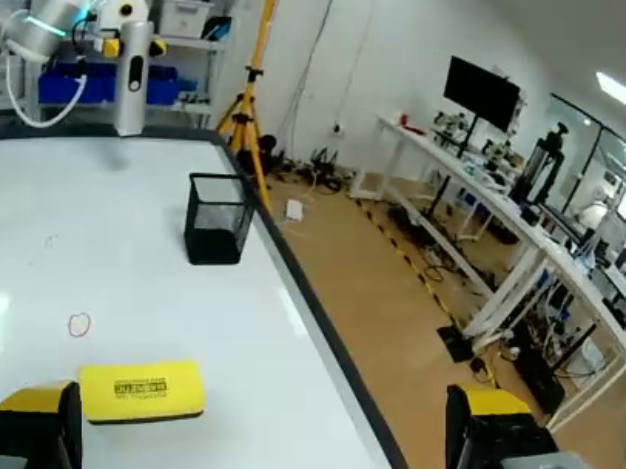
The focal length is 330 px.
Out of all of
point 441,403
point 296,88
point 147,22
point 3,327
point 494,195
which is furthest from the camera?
point 296,88

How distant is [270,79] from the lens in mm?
2412

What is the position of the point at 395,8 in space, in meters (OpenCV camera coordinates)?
(0.853, -2.092, 2.439)

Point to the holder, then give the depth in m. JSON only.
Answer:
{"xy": [216, 218], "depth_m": 0.372}

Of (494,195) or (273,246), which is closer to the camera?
(273,246)

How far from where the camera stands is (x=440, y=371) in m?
1.465

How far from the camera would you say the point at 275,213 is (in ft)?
6.987

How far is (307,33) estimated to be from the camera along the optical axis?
2.297 meters

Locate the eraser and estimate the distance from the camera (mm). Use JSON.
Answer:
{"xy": [142, 391], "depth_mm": 217}

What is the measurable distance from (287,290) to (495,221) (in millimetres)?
4124

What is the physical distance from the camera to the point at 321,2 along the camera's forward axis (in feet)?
7.134

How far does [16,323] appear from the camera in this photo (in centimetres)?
22.2

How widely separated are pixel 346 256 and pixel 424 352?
0.758 metres

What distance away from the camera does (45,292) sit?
0.270m

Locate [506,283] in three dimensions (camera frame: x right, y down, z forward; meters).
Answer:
(1.061, 0.245, 1.527)

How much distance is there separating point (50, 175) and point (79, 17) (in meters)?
0.314

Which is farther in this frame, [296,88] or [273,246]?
[296,88]

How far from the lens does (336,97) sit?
2.770 metres

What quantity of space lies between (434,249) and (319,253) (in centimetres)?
112.6
